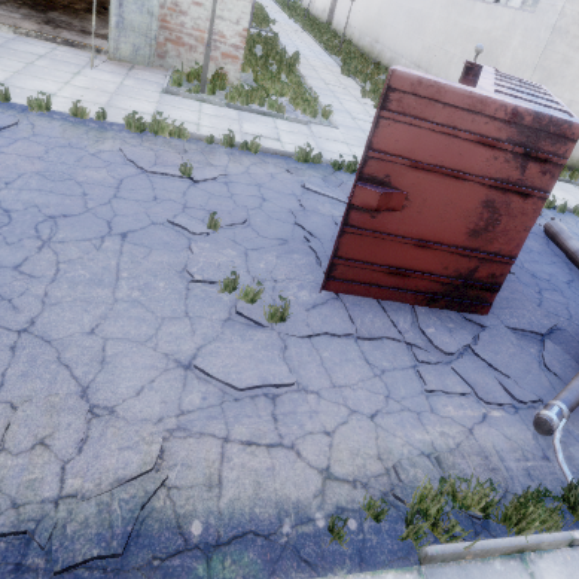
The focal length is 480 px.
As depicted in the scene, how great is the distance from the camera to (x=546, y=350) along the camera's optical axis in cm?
666

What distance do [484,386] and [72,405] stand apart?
4455 mm

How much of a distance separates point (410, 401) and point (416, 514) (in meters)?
1.53

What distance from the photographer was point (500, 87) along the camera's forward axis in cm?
686

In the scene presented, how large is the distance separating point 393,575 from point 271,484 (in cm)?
119

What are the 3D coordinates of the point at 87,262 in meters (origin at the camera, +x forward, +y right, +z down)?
(6.22, -2.42, -0.37)

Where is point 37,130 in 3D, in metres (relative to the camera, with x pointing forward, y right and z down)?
(9.05, -4.47, -2.93)

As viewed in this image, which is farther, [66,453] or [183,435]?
[183,435]

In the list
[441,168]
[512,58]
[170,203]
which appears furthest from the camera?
[512,58]

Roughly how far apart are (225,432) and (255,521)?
0.86 metres

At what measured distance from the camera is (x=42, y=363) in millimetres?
4861

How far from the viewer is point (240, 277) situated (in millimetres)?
6652

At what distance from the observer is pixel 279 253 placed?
24.1ft

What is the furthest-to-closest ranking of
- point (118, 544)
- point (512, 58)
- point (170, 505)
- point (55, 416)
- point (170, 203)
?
point (512, 58) → point (170, 203) → point (55, 416) → point (170, 505) → point (118, 544)

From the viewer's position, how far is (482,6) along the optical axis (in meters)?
18.4

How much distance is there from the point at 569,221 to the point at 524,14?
903 cm

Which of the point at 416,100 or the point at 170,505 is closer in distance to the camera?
the point at 170,505

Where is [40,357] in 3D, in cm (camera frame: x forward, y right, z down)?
(491, -227, 60)

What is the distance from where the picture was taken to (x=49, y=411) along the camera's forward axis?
14.4ft

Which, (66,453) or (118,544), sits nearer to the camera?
(118,544)

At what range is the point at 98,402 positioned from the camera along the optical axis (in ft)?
15.2

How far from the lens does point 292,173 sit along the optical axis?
10.2m

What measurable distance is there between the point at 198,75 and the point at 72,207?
29.8ft
